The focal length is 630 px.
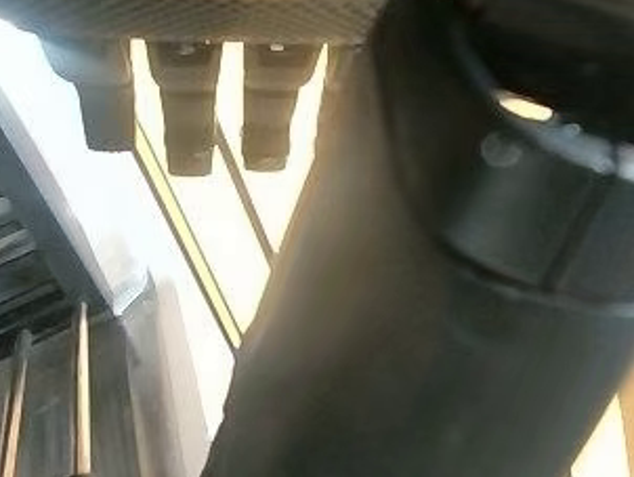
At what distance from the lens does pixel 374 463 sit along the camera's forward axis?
70 mm

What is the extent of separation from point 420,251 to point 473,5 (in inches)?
0.87

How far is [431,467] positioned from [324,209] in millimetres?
29

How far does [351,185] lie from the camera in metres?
0.061

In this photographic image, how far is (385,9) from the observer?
6.1cm

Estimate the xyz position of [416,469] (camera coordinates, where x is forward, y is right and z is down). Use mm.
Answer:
(69, 10, 24)

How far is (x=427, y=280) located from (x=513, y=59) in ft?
0.071

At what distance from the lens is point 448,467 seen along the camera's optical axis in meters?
0.068

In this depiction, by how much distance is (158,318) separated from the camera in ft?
1.270

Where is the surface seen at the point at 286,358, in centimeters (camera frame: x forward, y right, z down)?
(7.1, -0.4, 1.3)

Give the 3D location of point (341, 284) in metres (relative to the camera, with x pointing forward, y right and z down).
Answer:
(0.064, 0.002, 0.005)

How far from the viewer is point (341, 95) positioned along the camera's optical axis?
63 mm

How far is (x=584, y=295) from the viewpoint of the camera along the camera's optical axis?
0.057m

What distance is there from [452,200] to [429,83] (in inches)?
0.40

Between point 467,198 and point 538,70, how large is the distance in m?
0.015

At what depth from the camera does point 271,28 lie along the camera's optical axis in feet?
0.243

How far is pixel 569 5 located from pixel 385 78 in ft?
0.054

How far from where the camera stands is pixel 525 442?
0.219 feet
